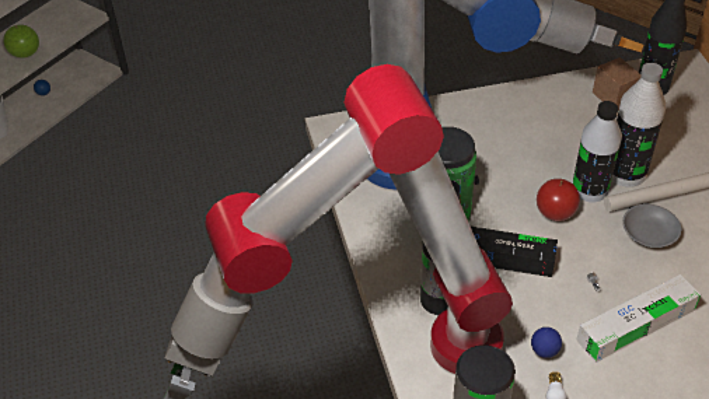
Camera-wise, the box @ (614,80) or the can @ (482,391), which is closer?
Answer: can
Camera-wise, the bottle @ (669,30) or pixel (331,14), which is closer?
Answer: bottle @ (669,30)
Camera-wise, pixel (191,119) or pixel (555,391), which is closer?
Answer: pixel (555,391)
